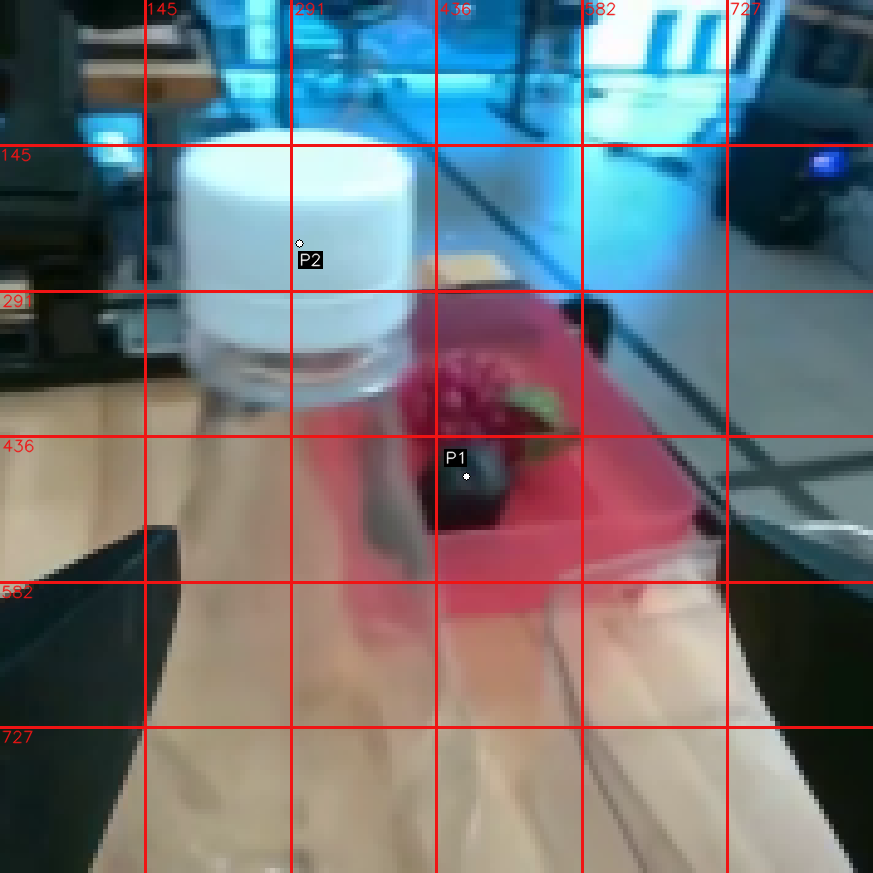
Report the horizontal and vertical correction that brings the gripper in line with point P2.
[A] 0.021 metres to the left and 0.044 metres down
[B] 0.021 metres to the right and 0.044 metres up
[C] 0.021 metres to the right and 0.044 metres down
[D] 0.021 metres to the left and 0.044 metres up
[D]
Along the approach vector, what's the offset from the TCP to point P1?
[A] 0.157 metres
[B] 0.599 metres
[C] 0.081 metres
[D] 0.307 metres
[D]
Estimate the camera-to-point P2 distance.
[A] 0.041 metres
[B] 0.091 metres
[B]
